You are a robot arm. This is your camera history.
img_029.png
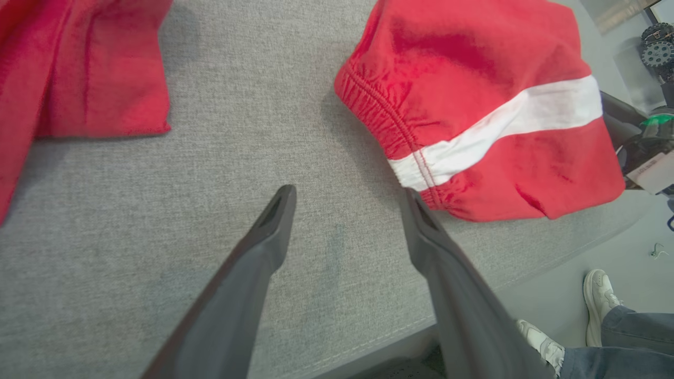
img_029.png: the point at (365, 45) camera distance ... 12.9 cm
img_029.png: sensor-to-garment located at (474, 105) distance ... 14.3 cm
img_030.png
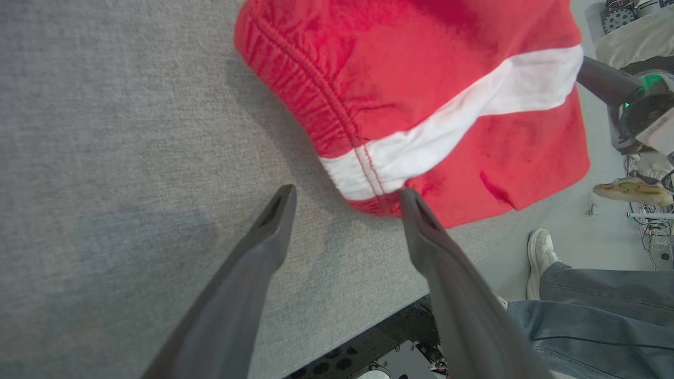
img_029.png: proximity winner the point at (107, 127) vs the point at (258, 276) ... the point at (258, 276)
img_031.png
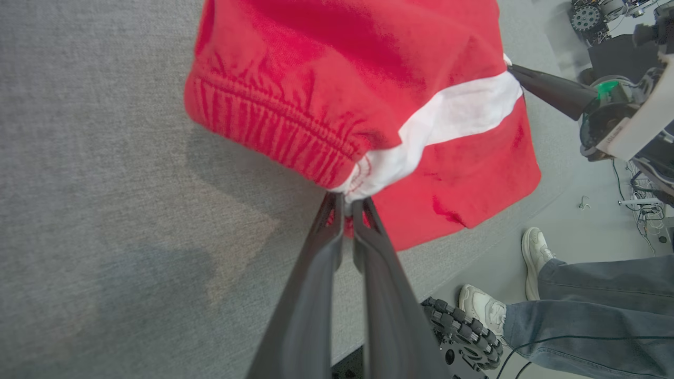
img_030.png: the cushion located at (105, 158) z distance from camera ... 8.4 cm
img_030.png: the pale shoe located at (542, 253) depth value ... 80.2 cm
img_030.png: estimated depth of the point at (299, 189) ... 12.0 cm
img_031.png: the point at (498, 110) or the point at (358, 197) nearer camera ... the point at (358, 197)
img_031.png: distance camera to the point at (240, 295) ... 12.5 cm
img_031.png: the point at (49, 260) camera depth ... 9.0 cm
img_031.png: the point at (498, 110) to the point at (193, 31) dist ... 17.5 cm
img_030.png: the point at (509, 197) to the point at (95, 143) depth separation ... 6.8 cm
